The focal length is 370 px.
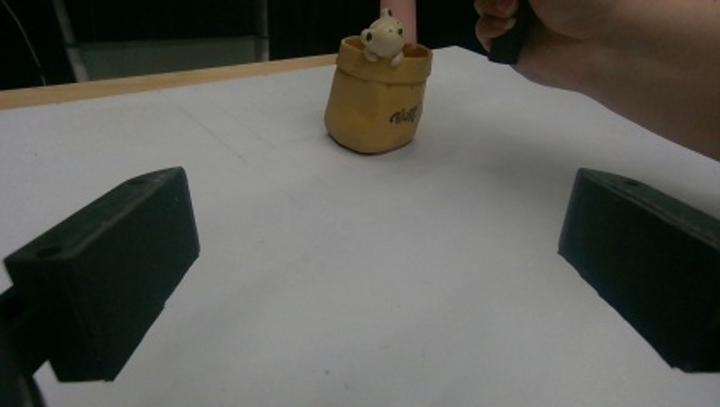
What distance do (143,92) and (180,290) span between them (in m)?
0.256

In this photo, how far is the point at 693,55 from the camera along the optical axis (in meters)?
0.212

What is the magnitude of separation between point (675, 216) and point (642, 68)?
0.224m

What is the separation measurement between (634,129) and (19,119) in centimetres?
62.0

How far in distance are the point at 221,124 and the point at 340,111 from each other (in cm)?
10.4

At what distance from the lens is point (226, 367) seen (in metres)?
0.143

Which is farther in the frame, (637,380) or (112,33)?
(112,33)

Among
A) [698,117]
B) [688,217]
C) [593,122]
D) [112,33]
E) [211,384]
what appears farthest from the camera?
[112,33]

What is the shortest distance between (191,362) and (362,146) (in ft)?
0.644

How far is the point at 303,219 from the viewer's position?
0.734 ft

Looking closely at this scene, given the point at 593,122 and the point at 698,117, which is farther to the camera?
the point at 593,122

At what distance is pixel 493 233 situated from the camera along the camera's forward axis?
0.786 ft

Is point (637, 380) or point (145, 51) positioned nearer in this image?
point (637, 380)

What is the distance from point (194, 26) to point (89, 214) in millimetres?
1775

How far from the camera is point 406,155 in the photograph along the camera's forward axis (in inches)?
12.25

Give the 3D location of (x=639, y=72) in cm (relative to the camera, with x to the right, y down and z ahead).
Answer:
(17.7, -8.3, 23.0)

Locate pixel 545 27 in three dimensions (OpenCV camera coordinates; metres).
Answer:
(0.133, -0.124, 0.258)

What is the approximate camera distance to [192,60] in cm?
158.5

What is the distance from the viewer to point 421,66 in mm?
280

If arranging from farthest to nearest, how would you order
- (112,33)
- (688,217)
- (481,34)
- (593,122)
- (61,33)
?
1. (112,33)
2. (61,33)
3. (593,122)
4. (481,34)
5. (688,217)

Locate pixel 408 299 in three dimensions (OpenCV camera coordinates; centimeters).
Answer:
(2.5, 4.8, 18.4)

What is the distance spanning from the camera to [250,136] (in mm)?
301

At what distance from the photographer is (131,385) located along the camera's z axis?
0.133m
